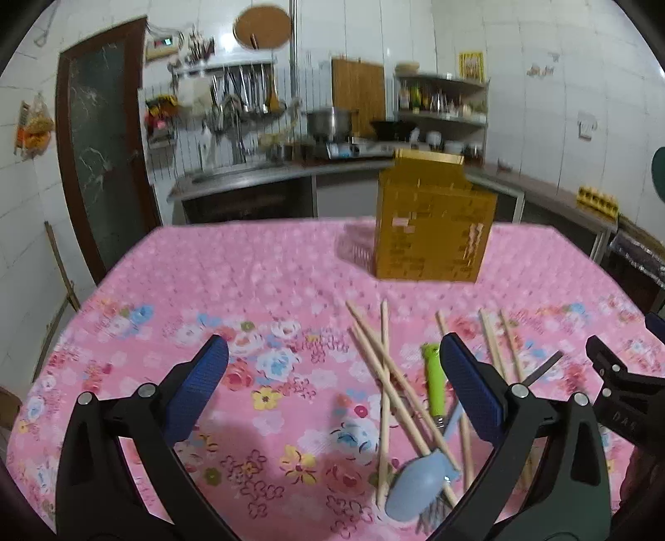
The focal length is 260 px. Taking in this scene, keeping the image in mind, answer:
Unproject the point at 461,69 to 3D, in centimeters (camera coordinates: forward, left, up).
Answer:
(144.0, -106.2, 159.9)

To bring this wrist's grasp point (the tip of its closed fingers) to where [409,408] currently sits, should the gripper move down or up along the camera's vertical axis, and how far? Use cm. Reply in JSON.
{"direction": "down", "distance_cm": 8.4}

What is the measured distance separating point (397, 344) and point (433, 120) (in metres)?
2.09

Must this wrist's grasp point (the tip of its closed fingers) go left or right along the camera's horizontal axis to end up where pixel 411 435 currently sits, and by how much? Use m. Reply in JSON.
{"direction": "right", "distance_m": 0.062}

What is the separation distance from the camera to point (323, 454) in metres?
0.15

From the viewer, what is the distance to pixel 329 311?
0.948 ft

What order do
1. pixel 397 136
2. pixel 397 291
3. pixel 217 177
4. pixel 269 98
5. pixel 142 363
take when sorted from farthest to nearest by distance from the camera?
pixel 397 136 → pixel 269 98 → pixel 217 177 → pixel 397 291 → pixel 142 363

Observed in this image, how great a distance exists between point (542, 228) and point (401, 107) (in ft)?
5.20

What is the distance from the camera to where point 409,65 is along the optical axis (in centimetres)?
140.5

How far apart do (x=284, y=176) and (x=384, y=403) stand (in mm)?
962

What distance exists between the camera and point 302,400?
19.3 centimetres

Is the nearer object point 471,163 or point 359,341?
point 359,341

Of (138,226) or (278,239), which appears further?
(138,226)

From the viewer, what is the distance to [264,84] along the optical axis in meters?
1.17

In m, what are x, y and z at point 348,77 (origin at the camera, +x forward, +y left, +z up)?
(1.389, -0.110, 1.263)

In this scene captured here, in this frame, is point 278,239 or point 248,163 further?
point 248,163

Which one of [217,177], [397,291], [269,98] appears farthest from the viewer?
[269,98]

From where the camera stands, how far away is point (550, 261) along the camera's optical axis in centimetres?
37.7

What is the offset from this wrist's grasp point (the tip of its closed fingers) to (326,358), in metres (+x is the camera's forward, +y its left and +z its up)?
(0.102, 0.005, -0.054)

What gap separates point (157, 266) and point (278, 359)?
0.30 m

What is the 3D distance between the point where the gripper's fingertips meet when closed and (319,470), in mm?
111

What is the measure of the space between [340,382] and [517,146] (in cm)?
198.1

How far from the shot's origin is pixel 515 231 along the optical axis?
1.609 feet

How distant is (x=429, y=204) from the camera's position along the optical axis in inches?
11.14

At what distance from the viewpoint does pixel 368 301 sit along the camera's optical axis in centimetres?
30.3

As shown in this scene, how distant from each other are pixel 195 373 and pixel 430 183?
1.181 feet

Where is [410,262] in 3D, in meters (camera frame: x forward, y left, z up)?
(0.326, -0.102, 0.004)
